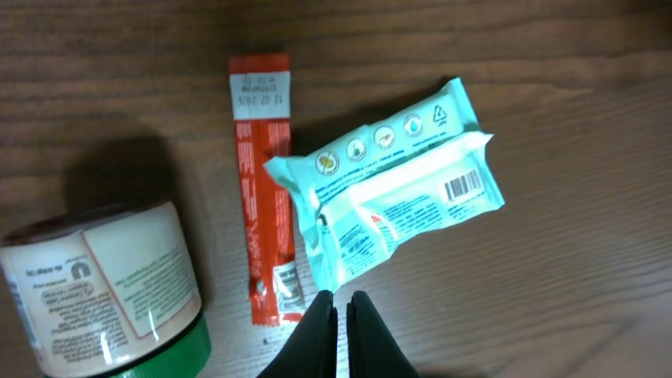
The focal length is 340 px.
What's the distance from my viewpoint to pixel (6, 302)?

Looks like 0.183 m.

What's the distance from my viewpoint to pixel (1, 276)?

Looks like 0.181 m.

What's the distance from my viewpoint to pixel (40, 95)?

Looks like 0.174 m.

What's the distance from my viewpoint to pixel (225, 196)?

Looks like 0.197 m.

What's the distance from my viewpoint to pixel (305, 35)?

Looks like 0.194 m.

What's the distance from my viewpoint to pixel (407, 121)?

Looks like 0.192 m.

